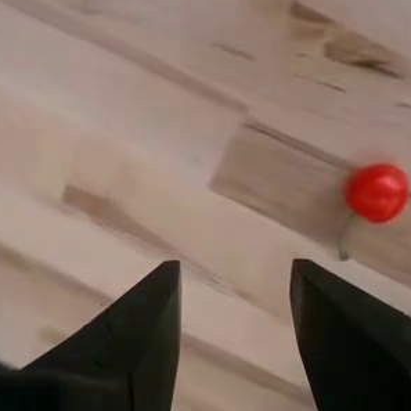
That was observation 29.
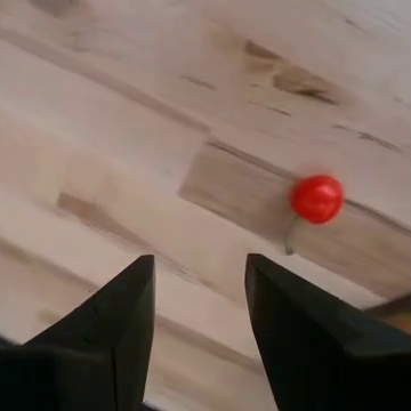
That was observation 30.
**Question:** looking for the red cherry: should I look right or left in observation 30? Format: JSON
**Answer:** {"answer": "right"}

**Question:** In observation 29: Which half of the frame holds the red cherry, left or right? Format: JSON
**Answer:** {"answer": "right"}

